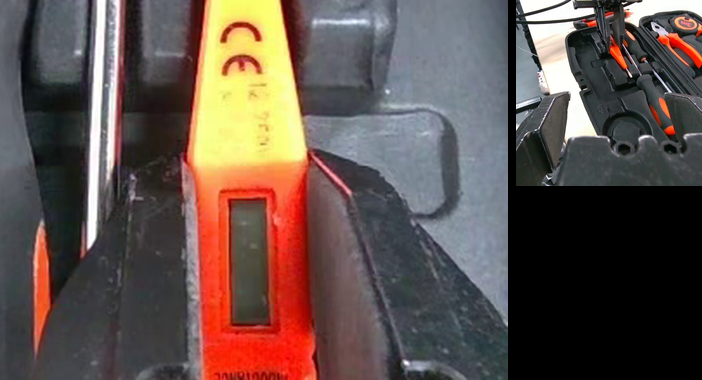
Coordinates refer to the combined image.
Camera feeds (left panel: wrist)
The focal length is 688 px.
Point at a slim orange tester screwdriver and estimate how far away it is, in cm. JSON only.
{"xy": [246, 225], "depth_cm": 9.2}
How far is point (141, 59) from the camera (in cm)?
10.2
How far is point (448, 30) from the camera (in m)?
0.12
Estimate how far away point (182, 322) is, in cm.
6.4
